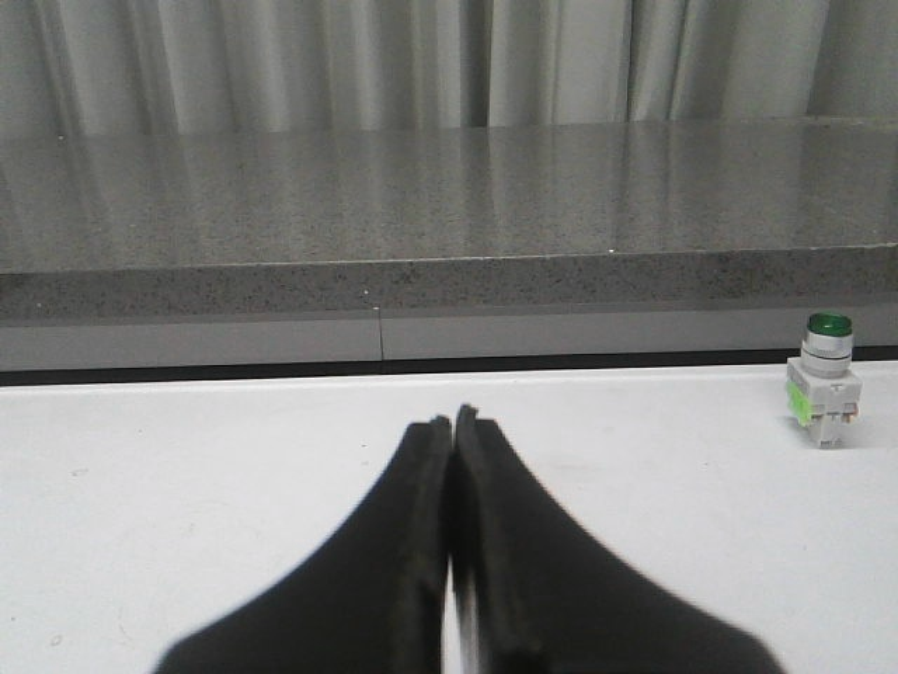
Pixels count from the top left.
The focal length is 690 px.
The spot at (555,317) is 4.1 cm above the table.
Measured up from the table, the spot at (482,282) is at 7.7 cm.
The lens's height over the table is 26.2 cm.
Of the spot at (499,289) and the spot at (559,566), the spot at (499,289) is lower.
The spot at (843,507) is 0.0 cm above the table.
